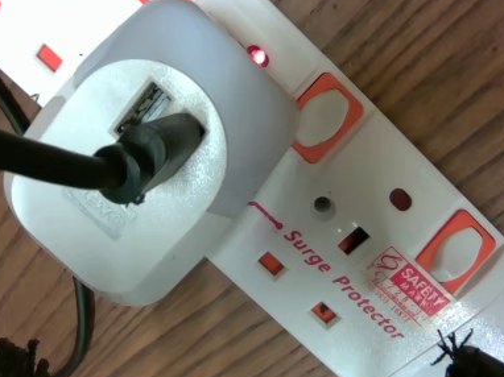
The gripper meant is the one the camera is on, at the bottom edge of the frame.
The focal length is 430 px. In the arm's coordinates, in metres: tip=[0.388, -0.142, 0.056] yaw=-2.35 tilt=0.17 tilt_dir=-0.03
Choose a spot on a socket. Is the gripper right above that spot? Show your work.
Socket: pixel (379, 239)
Spot straight below the gripper: (258, 287)
Gap right in the picture ≈ 0.034 m
Gap up in the picture ≈ 0.018 m
Picture right, in the arm's axes = (cos(yaw), sin(yaw)) = (cos(-2.35), sin(-2.35)) = (-0.703, -0.711)
Picture up, in the arm's axes = (-sin(yaw), cos(yaw)) = (0.711, -0.703)
Move = gap right × picture right + gap up × picture up = 0.034 × (-0.703, -0.711) + 0.018 × (0.711, -0.703) = (-0.011, -0.037) m
New position = tip + move = (0.388, -0.142) + (-0.011, -0.037) = (0.377, -0.179) m
Distance to move = √((-0.011)² + (-0.037)²) = 0.039 m
Lined up (within 0.02 m)? 0.039 ≥ 0.02, so no
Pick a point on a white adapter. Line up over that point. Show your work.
White adapter: pixel (181, 202)
Spot straight below the gripper: (258, 287)
Gap right in the picture ≈ -0.013 m
Gap up in the picture ≈ 0.036 m
Picture right, in the arm's axes = (cos(yaw), sin(yaw)) = (cos(-2.35), sin(-2.35)) = (-0.703, -0.711)
Picture up, in the arm's axes = (-sin(yaw), cos(yaw)) = (0.711, -0.703)
Move = gap right × picture right + gap up × picture up = -0.013 × (-0.703, -0.711) + 0.036 × (0.711, -0.703) = (0.035, -0.016) m
New position = tip + move = (0.388, -0.142) + (0.035, -0.016) = (0.423, -0.158) m
Distance to move = √(0.035² + (-0.016)²) = 0.038 m
Lined up before moving (within 0.02 m)? 0.038 ≥ 0.02, so no
